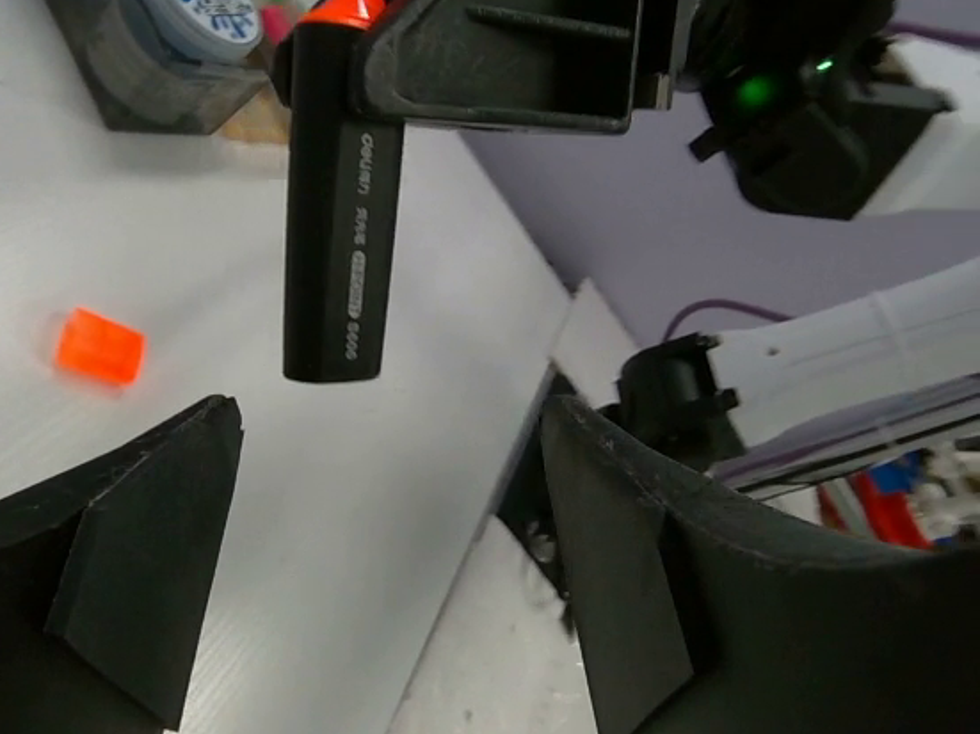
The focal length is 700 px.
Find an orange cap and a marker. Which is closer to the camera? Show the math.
Orange cap: pixel (100, 349), depth ≈ 28.9 cm
Marker: pixel (345, 157), depth ≈ 13.6 cm
Comparison: 13.6 < 28.9
Closer: marker
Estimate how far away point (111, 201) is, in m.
0.342
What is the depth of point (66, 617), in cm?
7.5
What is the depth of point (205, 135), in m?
0.414
